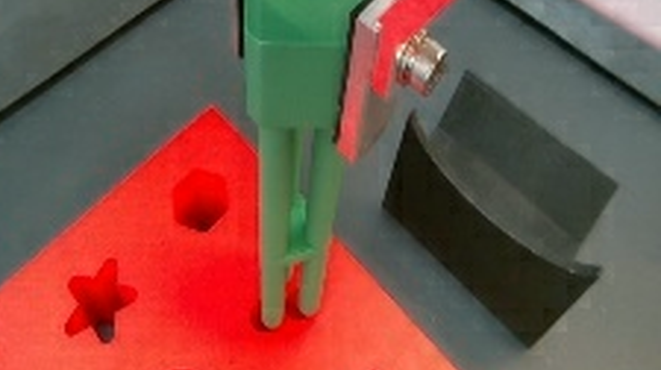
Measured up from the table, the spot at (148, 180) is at 4.9cm.
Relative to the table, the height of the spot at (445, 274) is 0.0cm.
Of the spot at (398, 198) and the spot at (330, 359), the spot at (398, 198) is lower.
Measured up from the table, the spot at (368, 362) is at 5.0cm.
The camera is 27.9cm above the table.
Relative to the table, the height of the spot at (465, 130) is 1.6cm.
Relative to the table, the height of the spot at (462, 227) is 3.8cm.
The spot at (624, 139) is 0.0cm above the table.
